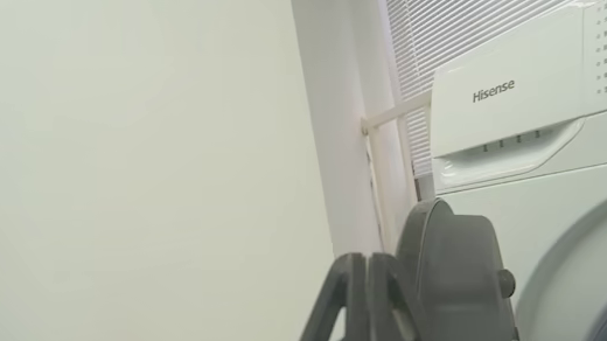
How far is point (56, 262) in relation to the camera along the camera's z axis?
1.902m

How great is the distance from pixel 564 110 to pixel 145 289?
1.649m

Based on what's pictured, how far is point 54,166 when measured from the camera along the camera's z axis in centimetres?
188.1

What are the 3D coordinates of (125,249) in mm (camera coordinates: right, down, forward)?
(-565, 250, 1849)

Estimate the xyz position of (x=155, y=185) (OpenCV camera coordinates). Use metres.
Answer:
(-0.456, 0.045, 1.796)

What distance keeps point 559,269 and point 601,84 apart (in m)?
0.151

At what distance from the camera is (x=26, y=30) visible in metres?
1.890

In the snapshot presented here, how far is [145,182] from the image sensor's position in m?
1.808

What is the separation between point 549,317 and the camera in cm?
46.7

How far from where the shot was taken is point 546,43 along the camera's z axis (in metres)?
0.460

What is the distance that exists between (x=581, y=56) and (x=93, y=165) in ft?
5.562

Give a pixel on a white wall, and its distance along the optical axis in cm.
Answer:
[72,109], 186.4 cm

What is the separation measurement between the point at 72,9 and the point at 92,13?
74 mm

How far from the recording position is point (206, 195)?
1731 mm

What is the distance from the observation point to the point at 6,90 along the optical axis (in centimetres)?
189.2
